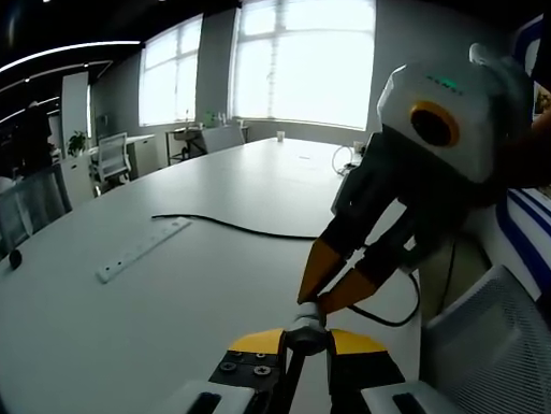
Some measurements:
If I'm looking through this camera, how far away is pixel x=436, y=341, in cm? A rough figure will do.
The depth is 23 cm.

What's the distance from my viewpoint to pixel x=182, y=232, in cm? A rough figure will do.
The depth is 54 cm.

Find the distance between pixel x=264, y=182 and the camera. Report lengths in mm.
I'd estimate 885 mm.

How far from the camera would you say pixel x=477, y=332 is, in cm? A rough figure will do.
Its depth is about 17 cm.

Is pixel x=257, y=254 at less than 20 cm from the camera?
No.

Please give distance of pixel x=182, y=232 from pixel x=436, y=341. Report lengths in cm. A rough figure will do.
That's roughly 58 cm.

